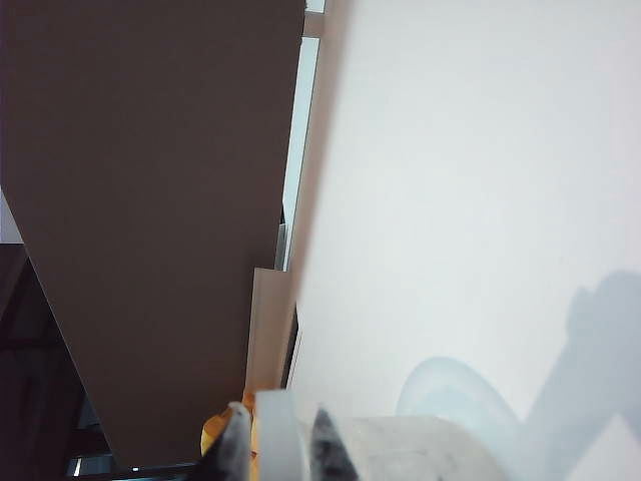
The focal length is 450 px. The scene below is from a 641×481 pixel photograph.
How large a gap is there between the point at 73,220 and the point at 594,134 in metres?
0.576

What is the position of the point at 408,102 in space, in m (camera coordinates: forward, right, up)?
(0.244, 0.044, 0.073)

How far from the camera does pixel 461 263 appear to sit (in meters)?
0.187

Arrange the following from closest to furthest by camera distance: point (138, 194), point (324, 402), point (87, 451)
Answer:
point (324, 402), point (138, 194), point (87, 451)

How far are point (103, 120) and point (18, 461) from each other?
450.8 cm

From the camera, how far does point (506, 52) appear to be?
0.159 m

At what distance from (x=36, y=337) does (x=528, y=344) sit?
502.7cm

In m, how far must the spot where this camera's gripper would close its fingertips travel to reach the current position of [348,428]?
0.084

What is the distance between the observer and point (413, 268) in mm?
236

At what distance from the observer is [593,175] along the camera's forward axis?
0.122 metres

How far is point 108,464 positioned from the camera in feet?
16.084

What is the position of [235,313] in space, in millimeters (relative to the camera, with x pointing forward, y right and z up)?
(741, -147, -121)

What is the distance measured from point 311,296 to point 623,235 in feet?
1.344

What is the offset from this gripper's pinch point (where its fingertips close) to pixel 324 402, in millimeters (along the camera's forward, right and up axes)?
(342, 7, -119)

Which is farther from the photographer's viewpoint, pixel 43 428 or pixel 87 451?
pixel 87 451

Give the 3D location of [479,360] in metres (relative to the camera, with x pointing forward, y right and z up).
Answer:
(0.174, 0.058, -0.046)

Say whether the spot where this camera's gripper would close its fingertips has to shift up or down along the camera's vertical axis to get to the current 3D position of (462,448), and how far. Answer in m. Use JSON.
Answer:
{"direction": "down", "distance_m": 0.039}

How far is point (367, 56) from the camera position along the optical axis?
315 mm

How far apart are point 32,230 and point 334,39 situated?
1.401 ft

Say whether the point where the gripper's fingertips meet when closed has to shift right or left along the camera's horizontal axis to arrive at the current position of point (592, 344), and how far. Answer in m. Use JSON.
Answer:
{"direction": "right", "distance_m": 0.079}

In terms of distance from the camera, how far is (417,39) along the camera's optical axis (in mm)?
235

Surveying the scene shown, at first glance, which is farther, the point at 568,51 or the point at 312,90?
the point at 312,90

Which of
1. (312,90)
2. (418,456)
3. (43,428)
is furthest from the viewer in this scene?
(43,428)

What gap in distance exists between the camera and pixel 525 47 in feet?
0.490

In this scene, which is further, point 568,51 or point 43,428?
point 43,428

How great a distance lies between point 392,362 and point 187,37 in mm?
350

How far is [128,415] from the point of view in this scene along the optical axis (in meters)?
0.925
